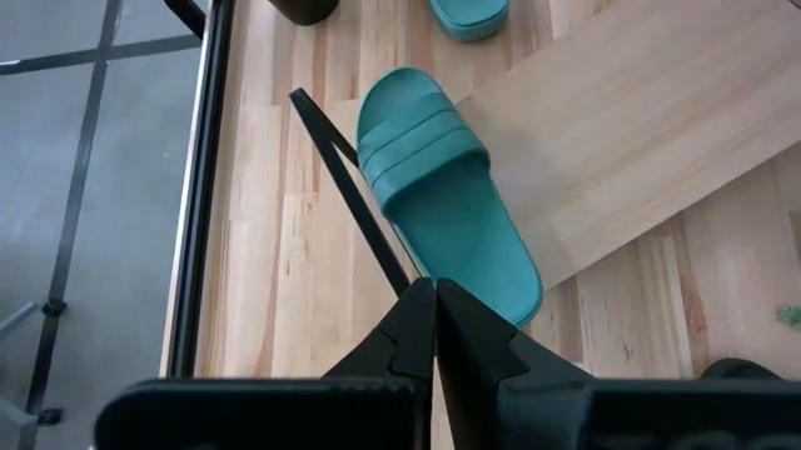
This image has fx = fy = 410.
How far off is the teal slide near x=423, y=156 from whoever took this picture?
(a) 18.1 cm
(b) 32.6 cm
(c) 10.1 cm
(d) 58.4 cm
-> (b)
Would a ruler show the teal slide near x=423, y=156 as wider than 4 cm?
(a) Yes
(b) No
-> (a)
